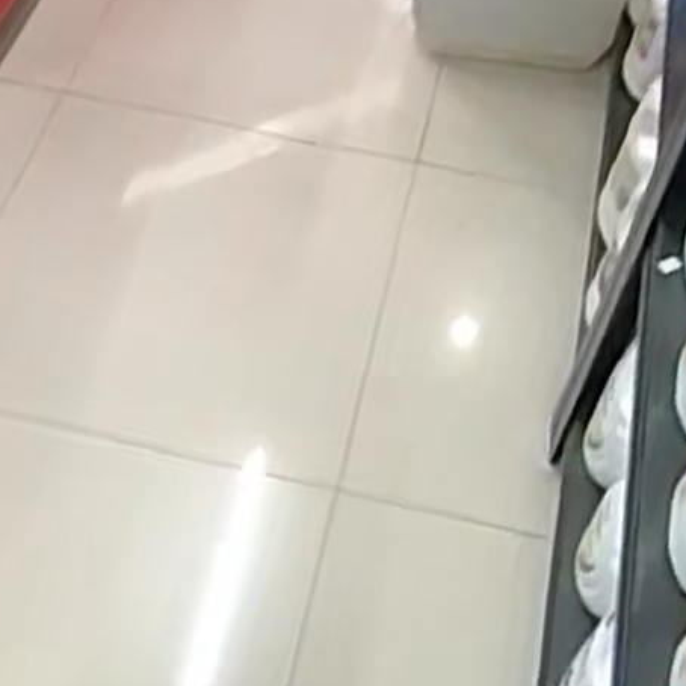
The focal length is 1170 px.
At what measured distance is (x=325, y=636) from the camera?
1617 millimetres

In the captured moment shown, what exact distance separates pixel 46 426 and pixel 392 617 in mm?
536

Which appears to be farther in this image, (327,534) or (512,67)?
(512,67)

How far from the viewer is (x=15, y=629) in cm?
168.6

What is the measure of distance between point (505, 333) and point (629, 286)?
86.4cm

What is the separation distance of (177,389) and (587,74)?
0.963 m

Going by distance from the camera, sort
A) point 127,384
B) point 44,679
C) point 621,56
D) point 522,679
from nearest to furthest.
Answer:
point 522,679
point 44,679
point 621,56
point 127,384

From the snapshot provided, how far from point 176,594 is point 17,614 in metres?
0.232

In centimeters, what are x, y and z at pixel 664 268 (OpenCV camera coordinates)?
(31.8, -7.4, 115.8)

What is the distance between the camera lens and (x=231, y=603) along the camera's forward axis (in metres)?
1.645

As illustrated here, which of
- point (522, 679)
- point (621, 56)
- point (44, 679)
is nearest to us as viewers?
point (522, 679)

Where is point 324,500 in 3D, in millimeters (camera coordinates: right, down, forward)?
(-25, 210, 1577)

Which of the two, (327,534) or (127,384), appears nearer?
(327,534)

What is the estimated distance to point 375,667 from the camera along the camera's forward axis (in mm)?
1608

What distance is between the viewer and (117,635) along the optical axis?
1.681 metres

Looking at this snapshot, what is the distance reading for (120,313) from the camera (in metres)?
2.187

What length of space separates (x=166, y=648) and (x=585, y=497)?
0.635 metres

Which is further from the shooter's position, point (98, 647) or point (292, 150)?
point (292, 150)

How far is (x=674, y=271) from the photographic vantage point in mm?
1156

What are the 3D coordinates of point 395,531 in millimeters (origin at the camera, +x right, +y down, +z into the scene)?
(68, 245, 1546)

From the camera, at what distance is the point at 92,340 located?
220.7 cm

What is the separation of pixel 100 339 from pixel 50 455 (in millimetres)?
620

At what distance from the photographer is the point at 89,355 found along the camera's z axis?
223.2 cm
